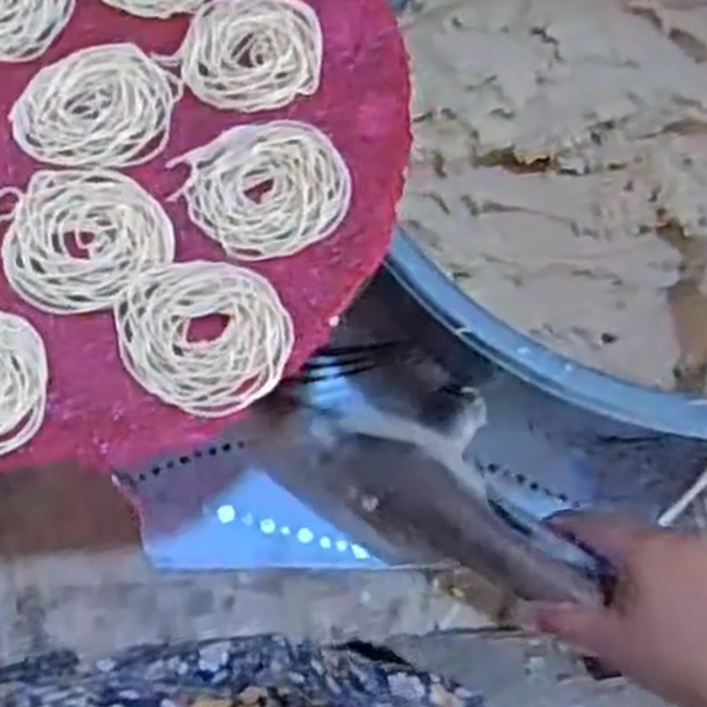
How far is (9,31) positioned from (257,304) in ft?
0.665

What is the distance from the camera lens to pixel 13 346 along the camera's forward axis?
17.62 inches

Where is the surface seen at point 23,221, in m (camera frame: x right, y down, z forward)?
(-0.157, -0.062, 0.471)

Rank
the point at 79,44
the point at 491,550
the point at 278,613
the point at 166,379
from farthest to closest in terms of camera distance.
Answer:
1. the point at 278,613
2. the point at 491,550
3. the point at 79,44
4. the point at 166,379

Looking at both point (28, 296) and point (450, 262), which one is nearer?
point (28, 296)

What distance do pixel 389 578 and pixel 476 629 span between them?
0.057m

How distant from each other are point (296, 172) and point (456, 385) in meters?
0.229

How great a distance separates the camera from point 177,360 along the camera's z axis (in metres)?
0.456

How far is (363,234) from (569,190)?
232 mm

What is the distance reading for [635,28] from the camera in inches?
28.52

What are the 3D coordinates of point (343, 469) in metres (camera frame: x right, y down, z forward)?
(-0.007, 0.065, 0.597)

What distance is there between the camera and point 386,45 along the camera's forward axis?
20.62 inches

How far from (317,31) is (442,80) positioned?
18.4cm

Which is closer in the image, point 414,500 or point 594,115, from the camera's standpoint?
point 414,500

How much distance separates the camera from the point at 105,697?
360 mm

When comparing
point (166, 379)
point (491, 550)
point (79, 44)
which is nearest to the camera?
point (166, 379)

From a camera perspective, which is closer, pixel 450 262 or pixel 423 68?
pixel 450 262

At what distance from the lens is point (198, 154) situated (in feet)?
1.625

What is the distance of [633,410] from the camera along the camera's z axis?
51.5 centimetres

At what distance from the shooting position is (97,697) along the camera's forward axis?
358 millimetres

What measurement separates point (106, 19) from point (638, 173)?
1.157 feet

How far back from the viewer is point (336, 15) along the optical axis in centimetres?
53.1

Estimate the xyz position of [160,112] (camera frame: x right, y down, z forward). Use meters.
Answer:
(-0.097, -0.121, 0.501)
